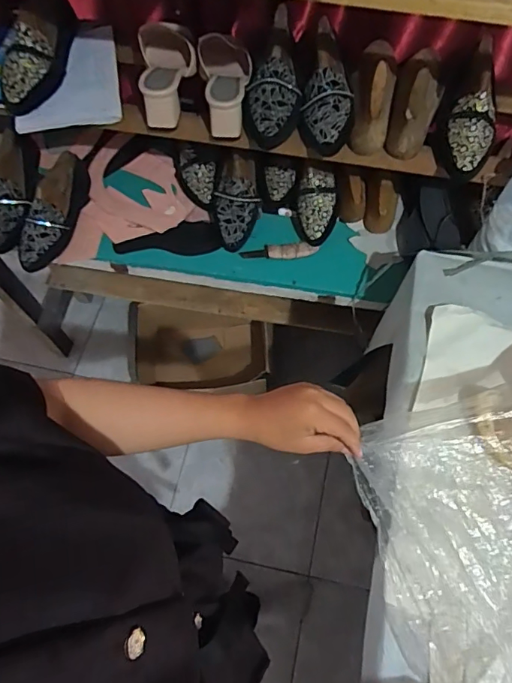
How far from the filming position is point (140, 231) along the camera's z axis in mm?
930

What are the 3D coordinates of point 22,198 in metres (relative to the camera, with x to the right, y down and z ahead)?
(-0.431, -0.262, 0.917)

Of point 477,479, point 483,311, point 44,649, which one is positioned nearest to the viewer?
point 44,649

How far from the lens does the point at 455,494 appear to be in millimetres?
463

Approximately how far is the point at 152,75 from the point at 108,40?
16.5cm

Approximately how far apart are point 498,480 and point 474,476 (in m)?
0.024

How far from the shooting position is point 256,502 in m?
1.346

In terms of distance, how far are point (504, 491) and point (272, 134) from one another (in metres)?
0.579

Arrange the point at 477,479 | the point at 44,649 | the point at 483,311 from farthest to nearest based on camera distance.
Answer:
the point at 483,311
the point at 477,479
the point at 44,649

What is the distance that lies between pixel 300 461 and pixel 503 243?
82.0cm

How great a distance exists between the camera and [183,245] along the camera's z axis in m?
0.924

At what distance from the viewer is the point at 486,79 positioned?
0.699 metres

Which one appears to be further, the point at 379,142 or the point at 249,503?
the point at 249,503

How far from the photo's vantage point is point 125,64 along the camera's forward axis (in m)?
0.866

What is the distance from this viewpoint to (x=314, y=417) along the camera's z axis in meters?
0.460

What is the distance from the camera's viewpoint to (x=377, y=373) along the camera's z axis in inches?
35.99

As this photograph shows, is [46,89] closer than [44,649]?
No

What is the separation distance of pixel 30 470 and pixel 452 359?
564 millimetres

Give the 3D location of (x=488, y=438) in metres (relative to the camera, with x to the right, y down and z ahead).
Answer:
(0.239, 0.101, 0.477)

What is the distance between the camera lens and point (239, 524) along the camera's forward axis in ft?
4.344

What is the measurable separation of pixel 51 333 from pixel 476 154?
44.45 inches

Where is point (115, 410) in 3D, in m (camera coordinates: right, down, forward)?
(-0.134, 0.067, 0.463)

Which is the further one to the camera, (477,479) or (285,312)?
(285,312)
